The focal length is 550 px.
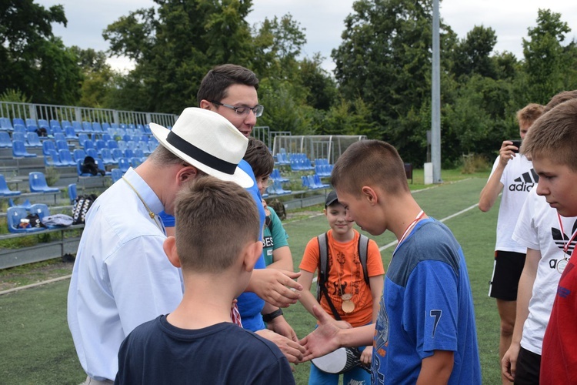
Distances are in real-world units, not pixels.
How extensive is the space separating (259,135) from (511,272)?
70.3 ft

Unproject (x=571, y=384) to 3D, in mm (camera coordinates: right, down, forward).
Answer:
(922, 624, 1775)

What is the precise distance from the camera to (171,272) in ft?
5.81

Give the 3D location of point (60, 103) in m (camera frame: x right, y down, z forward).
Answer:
(-17.52, -6.83, 41.94)

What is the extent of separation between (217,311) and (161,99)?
45.4 m

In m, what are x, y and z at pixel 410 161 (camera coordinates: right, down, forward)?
(10.53, -2.69, 47.12)

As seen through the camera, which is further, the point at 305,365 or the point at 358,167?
the point at 305,365

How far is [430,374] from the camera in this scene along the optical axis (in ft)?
6.42

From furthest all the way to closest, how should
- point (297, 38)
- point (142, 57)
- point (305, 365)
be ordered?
point (297, 38) > point (142, 57) > point (305, 365)

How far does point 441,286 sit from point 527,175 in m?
2.92

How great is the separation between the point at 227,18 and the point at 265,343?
43606 millimetres

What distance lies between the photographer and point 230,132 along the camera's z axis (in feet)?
7.10

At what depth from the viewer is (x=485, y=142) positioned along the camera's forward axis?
41.3m

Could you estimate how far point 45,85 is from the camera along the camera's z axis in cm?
4072

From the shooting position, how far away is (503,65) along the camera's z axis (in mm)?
60062

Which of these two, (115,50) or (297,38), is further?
(297,38)

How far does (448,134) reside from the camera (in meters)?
42.5

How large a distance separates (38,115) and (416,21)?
34.8 meters

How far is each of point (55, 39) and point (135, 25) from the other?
316 inches

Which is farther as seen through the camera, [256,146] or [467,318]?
[256,146]

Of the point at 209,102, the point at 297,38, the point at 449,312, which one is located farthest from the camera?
the point at 297,38

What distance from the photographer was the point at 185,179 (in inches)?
81.5

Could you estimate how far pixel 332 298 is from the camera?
3.75 m
